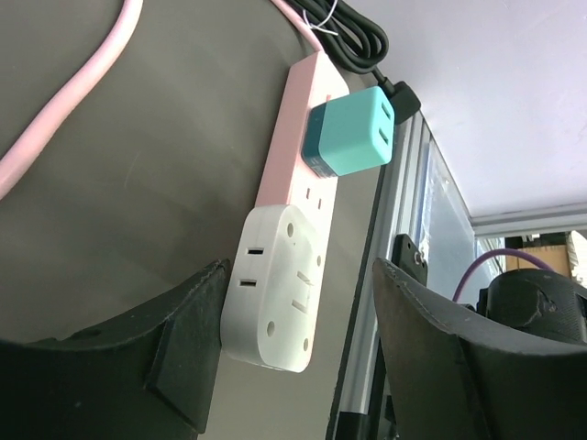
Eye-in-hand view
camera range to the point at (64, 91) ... 133 millimeters.
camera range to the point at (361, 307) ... 315 millimeters.
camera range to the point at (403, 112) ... 377 millimeters.
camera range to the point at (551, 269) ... 291 millimeters.
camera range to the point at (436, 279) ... 449 millimeters.
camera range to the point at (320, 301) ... 249 millimeters.
